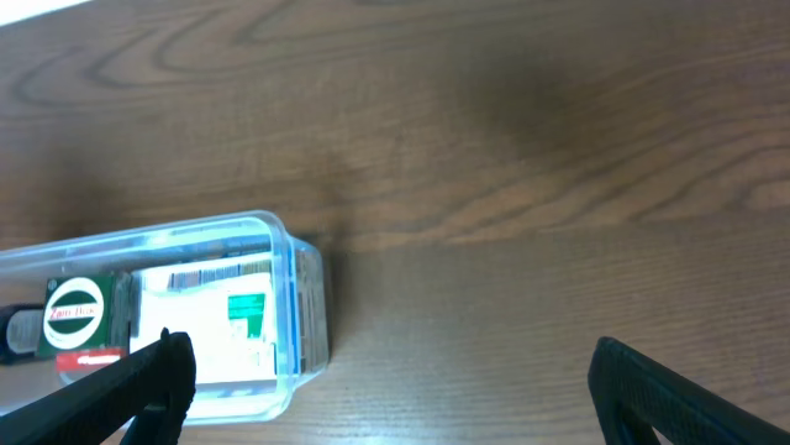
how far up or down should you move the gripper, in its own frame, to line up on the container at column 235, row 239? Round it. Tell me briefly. It's 7 cm down.
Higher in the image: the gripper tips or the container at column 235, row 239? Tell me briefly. In the image, the container at column 235, row 239 appears higher than the gripper tips.
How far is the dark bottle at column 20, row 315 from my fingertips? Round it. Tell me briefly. My estimate: 41 cm.
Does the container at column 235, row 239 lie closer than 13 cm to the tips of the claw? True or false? False.
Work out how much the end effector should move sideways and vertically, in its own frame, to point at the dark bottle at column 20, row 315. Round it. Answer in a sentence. It's 32 cm to the left and 15 cm down in the gripper's frame.
